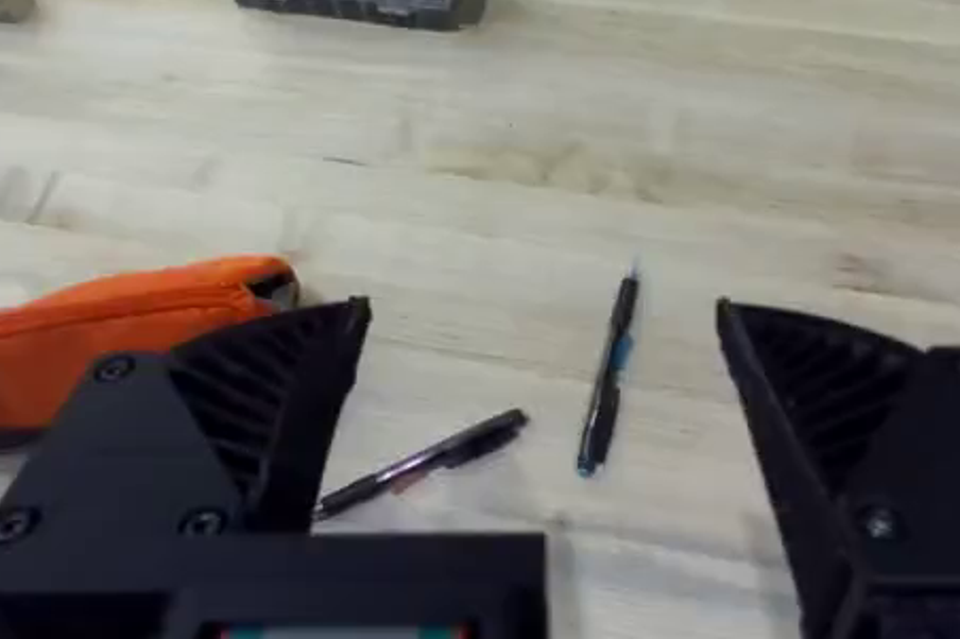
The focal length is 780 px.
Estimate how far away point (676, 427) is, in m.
0.468
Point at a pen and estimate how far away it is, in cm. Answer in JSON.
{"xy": [604, 404], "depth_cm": 47.1}
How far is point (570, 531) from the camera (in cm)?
44.2
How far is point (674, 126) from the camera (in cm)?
57.8
